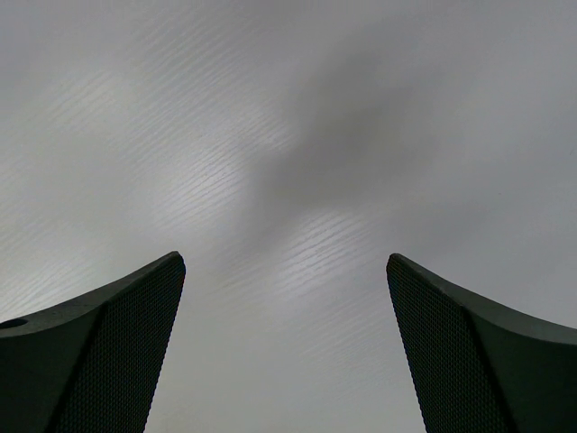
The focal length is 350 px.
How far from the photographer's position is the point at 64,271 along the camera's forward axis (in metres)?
0.26

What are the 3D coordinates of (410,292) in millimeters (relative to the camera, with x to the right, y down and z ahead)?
(41, 26, 120)

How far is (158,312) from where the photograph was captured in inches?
4.73

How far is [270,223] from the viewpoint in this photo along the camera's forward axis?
244 mm

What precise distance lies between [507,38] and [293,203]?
6.50 inches

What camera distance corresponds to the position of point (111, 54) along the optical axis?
0.22 meters

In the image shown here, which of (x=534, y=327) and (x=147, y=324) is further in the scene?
(x=147, y=324)

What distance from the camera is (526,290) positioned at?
252 mm

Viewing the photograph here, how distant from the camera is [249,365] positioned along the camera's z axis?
0.894 feet

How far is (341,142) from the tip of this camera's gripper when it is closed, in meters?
0.11

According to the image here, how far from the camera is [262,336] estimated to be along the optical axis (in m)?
0.27

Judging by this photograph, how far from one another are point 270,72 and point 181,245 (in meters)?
0.13

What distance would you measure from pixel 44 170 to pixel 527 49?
1.054ft

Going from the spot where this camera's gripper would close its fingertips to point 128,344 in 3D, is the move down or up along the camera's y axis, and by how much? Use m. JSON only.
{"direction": "down", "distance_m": 0.018}

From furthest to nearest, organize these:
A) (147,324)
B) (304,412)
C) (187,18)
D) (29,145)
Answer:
1. (304,412)
2. (29,145)
3. (187,18)
4. (147,324)

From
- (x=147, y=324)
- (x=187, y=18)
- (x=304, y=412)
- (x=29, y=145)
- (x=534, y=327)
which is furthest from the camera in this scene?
(x=304, y=412)

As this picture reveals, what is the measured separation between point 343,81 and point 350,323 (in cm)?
16.9

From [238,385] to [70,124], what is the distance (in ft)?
0.74

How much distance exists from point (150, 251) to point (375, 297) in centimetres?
16.5

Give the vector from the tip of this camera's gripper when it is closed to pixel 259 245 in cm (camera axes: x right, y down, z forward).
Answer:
(-1.9, 0.3, 9.9)

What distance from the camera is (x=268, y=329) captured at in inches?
10.40

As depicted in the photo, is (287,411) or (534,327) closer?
(534,327)

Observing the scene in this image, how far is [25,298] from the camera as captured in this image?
263 mm

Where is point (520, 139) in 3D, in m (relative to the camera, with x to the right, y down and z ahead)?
(0.149, -0.050, 0.226)

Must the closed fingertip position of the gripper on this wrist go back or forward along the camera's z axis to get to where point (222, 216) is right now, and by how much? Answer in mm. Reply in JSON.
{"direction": "forward", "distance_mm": 94}

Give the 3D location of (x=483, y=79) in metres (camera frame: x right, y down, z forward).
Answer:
(0.121, -0.085, 0.218)
